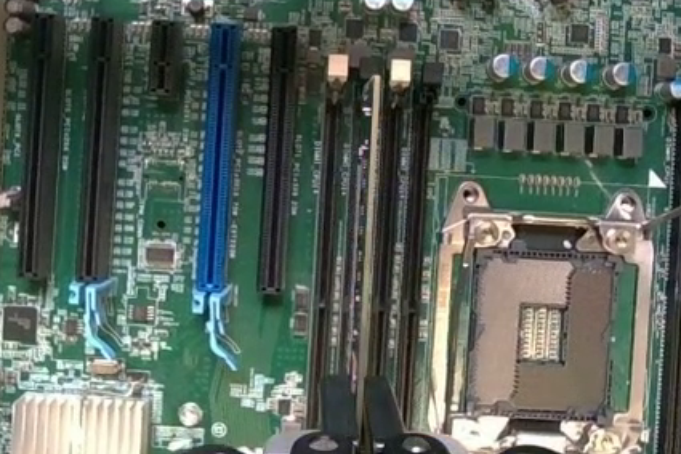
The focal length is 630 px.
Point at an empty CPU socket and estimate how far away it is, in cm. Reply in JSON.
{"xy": [540, 321], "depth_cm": 22.0}
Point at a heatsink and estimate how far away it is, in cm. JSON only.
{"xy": [77, 449], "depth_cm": 21.4}
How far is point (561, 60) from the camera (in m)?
0.222
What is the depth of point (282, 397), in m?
0.221
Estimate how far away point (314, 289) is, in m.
0.220
